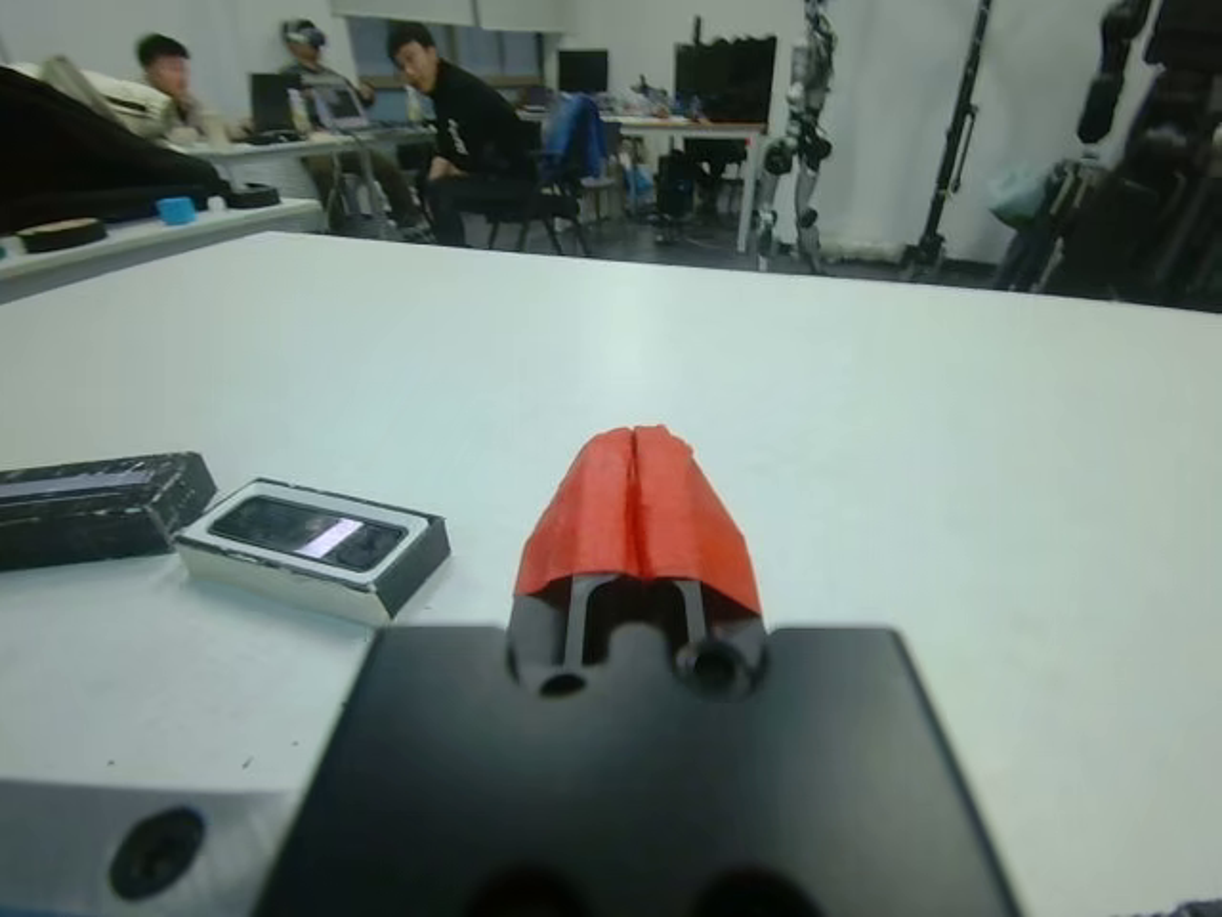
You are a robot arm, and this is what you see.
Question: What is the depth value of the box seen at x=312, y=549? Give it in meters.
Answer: 0.234 m

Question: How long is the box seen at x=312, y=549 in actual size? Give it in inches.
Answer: 4.2 in

